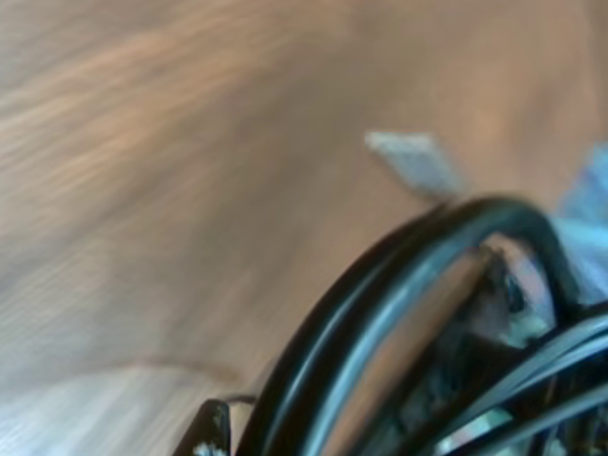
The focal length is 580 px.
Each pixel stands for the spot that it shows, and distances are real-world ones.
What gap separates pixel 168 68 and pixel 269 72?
83 mm

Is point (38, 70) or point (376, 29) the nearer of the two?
point (38, 70)

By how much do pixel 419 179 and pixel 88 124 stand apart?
13.05 inches

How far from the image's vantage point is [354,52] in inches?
18.03

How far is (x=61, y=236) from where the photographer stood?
29.0cm

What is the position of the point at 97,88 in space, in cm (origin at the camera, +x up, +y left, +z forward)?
(7.4, 10.9, 29.7)

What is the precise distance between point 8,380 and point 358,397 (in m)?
0.306

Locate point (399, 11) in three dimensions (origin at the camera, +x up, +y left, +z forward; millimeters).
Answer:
(183, -80, 499)

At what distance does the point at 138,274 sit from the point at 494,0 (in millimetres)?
497

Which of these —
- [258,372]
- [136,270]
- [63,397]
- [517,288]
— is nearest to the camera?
[63,397]

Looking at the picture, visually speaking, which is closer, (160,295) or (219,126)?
(160,295)

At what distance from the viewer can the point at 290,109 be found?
409 millimetres

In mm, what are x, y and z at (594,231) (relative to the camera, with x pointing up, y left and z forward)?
(-6, -507, 1066)

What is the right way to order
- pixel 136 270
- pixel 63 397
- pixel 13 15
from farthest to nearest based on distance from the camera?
pixel 136 270 > pixel 63 397 > pixel 13 15

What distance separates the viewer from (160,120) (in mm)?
328

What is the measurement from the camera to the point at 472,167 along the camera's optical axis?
622 mm

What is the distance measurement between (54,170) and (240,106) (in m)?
0.134

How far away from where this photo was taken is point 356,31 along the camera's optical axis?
0.457m

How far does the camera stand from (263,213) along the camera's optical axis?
1.306 feet

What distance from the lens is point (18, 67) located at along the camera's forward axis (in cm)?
26.6

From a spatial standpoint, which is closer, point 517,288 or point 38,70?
point 38,70

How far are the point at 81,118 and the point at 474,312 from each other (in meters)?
0.465

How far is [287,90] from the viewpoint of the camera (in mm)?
404
